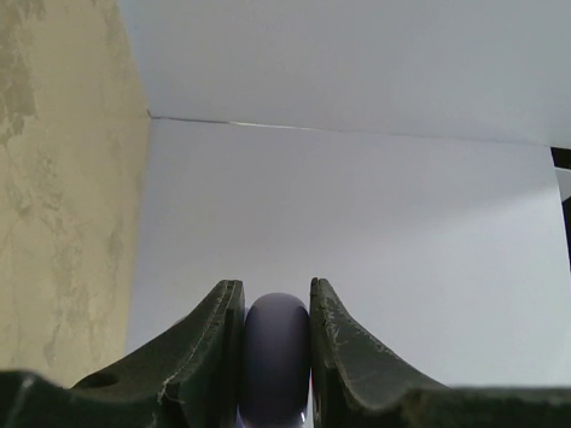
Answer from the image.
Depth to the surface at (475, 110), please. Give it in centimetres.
approximately 94.9 cm
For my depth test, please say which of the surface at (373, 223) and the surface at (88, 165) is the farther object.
the surface at (373, 223)
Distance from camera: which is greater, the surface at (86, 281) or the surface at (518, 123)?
the surface at (518, 123)
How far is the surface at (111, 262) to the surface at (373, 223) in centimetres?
approximately 52.1 cm
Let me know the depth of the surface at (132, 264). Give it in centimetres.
approximately 83.3 cm
